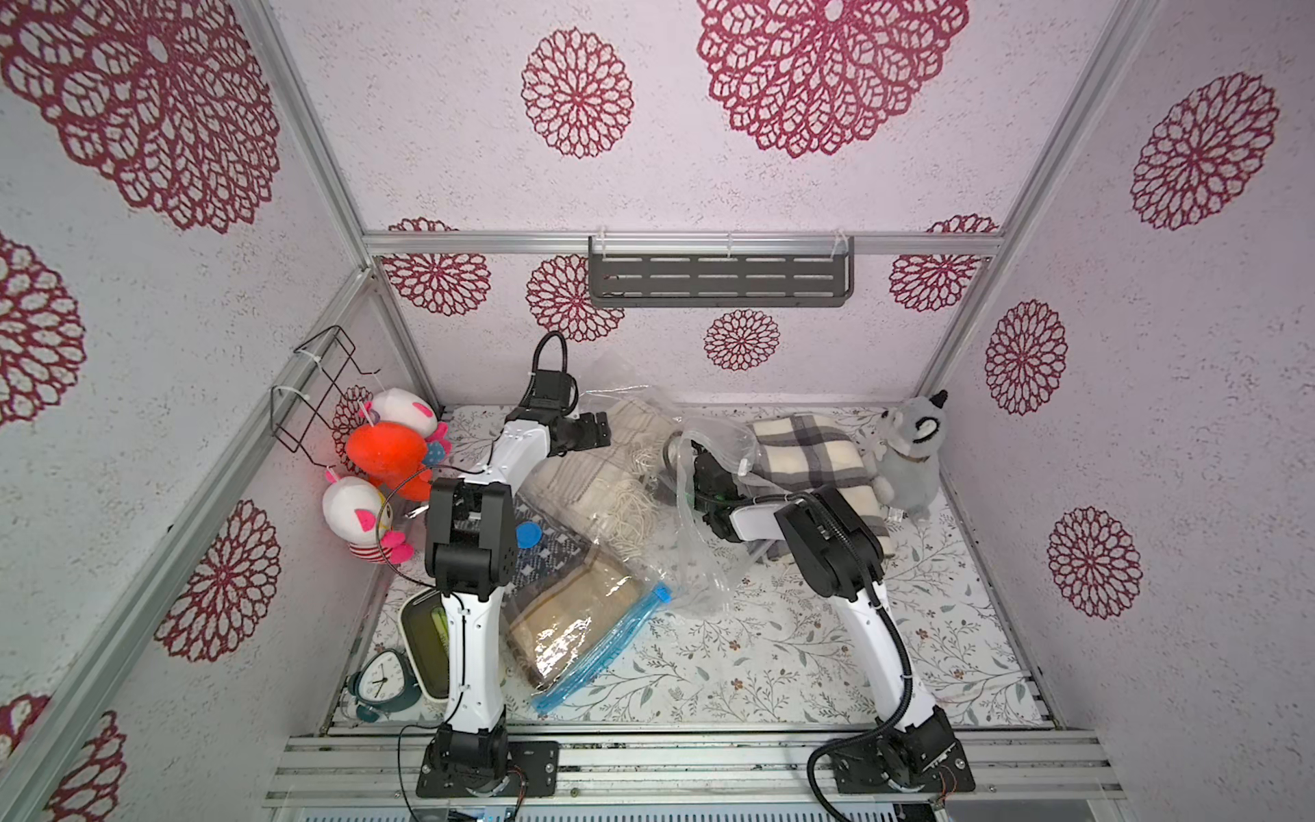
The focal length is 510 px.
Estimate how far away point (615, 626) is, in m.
0.844
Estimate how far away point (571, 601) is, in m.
0.862
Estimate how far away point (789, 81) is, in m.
0.770
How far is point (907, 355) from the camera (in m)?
1.170
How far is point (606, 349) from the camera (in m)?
1.154
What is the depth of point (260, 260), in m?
0.723
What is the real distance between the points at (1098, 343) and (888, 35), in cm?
55.0
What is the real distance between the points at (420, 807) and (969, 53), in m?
1.347
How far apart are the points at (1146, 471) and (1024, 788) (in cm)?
48.9
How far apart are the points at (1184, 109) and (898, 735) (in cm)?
88.3
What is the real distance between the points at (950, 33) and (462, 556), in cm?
97.7
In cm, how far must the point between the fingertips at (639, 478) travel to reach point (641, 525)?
11.3
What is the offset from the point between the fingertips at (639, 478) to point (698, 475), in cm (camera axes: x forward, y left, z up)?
-15.8, -11.0, 1.3
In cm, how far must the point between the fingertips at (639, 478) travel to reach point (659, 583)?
24.7
